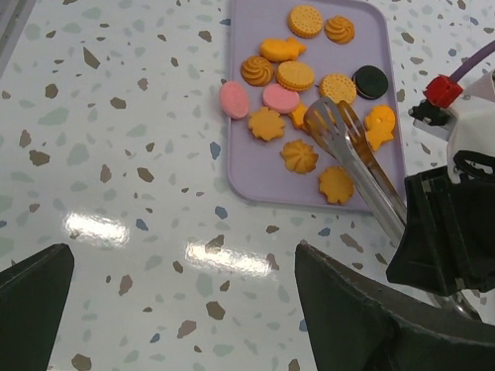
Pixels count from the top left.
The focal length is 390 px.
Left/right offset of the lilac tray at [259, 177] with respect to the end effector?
About 7.4 cm right.

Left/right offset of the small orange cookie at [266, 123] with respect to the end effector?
About 8.3 cm right.

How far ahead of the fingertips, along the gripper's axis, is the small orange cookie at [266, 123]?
I'd say 27.3 cm.

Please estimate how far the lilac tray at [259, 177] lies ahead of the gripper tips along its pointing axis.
It's 22.1 cm.

